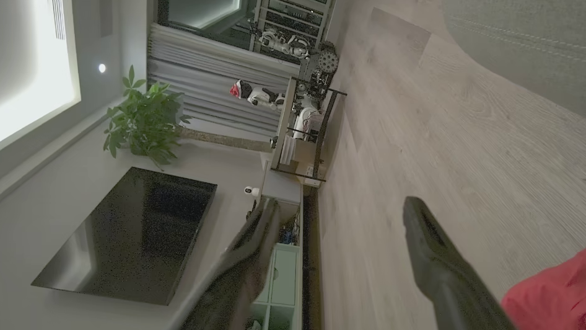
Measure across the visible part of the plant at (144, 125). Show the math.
True span ≈ 69.3 cm
Edges: (134, 154), (160, 85)
Span in pixels = √((160 - 134)² + (154 - 85)²) = 74 px
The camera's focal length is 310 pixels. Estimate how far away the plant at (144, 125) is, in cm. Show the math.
Depth = focal length × true span / span in pixels = 310 × 69.3 / 74 = 290.3 cm
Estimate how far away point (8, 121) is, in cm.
246.2
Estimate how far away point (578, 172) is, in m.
0.532
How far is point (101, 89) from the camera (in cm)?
342.0
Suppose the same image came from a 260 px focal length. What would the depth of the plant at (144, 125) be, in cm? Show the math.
Depth = focal length × true span / span in pixels = 260 × 69.3 / 74 = 243.5 cm
